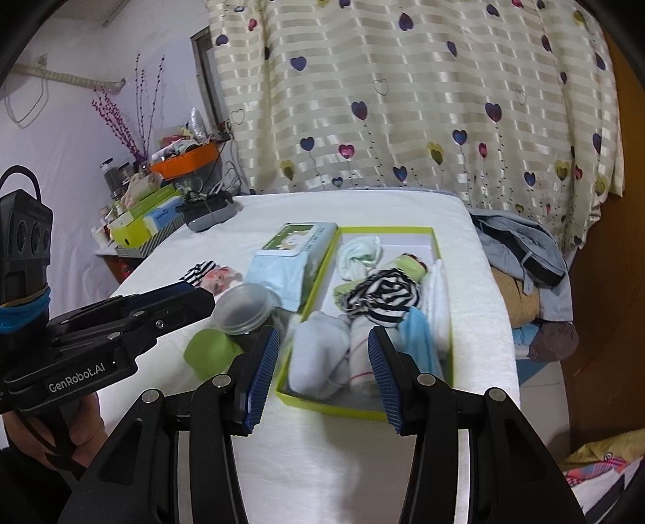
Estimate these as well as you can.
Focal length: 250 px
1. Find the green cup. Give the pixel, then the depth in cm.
208,351, 21 cm
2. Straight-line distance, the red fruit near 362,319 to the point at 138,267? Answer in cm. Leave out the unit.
Red fruit not visible
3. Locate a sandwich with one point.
Not in view
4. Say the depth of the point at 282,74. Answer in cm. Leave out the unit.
57
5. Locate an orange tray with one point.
188,161
